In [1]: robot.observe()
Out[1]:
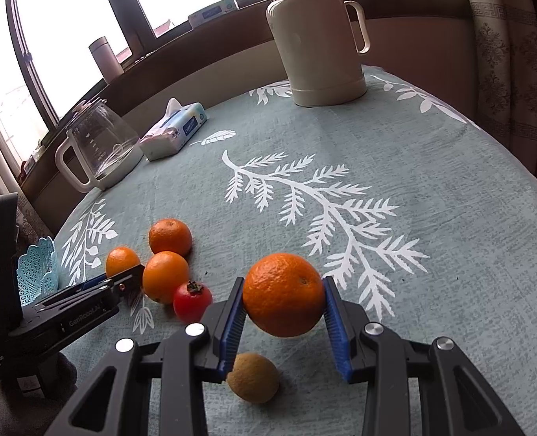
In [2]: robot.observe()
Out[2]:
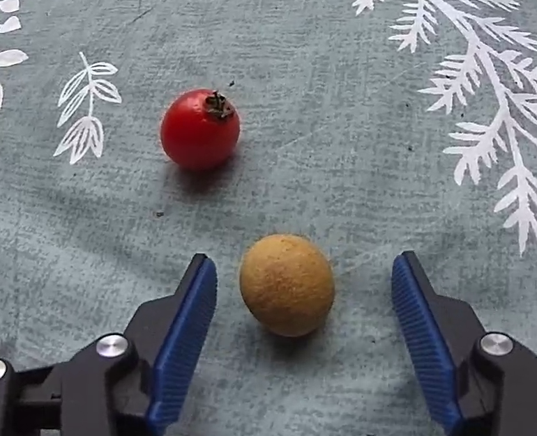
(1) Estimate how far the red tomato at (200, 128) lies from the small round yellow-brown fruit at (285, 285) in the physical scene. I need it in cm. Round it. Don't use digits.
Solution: Six centimetres.
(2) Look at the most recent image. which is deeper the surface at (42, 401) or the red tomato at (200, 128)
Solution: The red tomato at (200, 128).
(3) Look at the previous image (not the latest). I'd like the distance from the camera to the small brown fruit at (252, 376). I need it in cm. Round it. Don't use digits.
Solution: Ten centimetres.
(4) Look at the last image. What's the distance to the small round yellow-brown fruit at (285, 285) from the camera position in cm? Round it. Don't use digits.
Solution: Eleven centimetres.
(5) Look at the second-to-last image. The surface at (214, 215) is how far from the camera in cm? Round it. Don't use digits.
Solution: Twenty-three centimetres.
